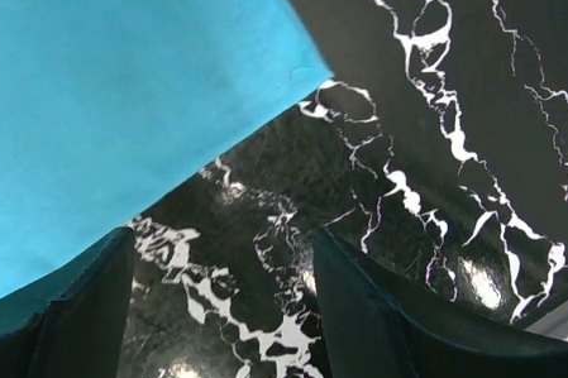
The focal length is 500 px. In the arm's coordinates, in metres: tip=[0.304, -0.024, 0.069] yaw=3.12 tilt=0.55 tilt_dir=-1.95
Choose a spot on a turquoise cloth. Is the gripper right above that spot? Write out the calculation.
Turquoise cloth: pixel (33, 80)
Spot straight below the gripper: (193, 173)
Gap right in the image ≈ -0.057 m
Gap up in the image ≈ 0.042 m
Image right, in the arm's axes = (cos(yaw), sin(yaw)) = (cos(3.12), sin(3.12)) = (-1.000, 0.022)
Image up, in the arm's axes = (-sin(yaw), cos(yaw)) = (-0.022, -1.000)
Move = gap right × image right + gap up × image up = -0.057 × (-1.000, 0.022) + 0.042 × (-0.022, -1.000) = (0.056, -0.043) m
New position = tip + move = (0.304, -0.024) + (0.056, -0.043) = (0.360, -0.067) m
Distance to move = √(0.056² + (-0.043)²) = 0.071 m
Lined up (within 0.02 m)? 0.071 ≥ 0.02, so no
